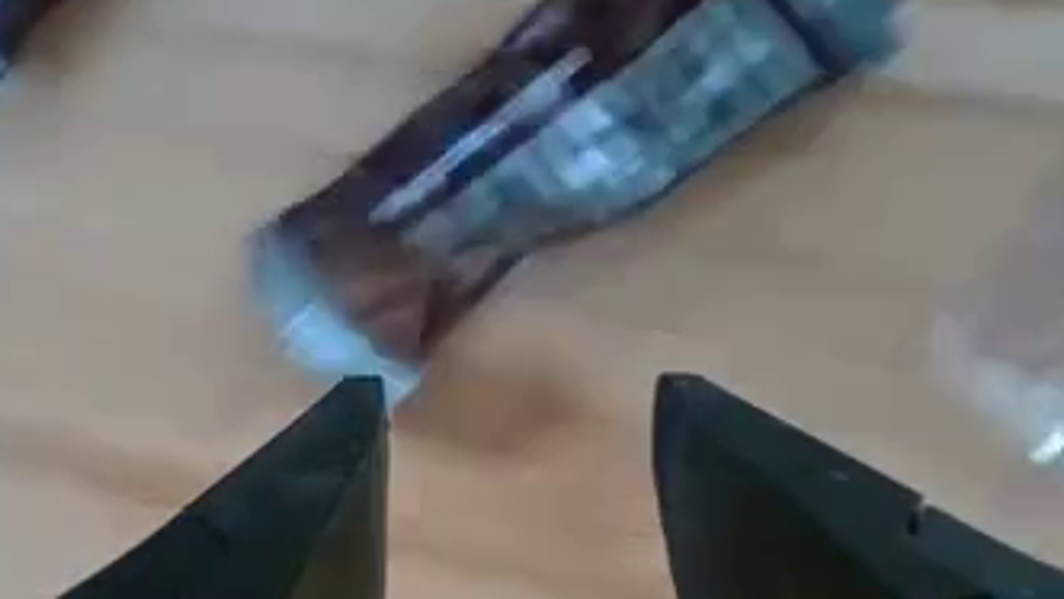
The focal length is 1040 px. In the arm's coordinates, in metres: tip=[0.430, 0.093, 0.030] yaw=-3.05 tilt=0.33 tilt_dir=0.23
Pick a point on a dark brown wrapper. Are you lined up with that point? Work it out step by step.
Dark brown wrapper: at (729, 4)
Spot straight below the gripper: (602, 280)
Error right in the image ≈ 0.014 m
Error up in the image ≈ 0.039 m
Image right, in the arm's axes = (cos(yaw), sin(yaw)) = (cos(-3.05), sin(-3.05)) = (-0.996, -0.091)
Image up, in the arm's axes = (-sin(yaw), cos(yaw)) = (0.091, -0.996)
Move = error right * image right + error up * image up = 0.014 * (-0.996, -0.091) + 0.039 * (0.091, -0.996) = (-0.010, -0.040) m
New position = tip + move = (0.430, 0.093) + (-0.010, -0.040) = (0.420, 0.053) m
Length of the move = sqrt((-0.010)^2 + (-0.040)^2) = 0.041 m
Lined up (within 0.02 m)? 0.041 >= 0.02, so no
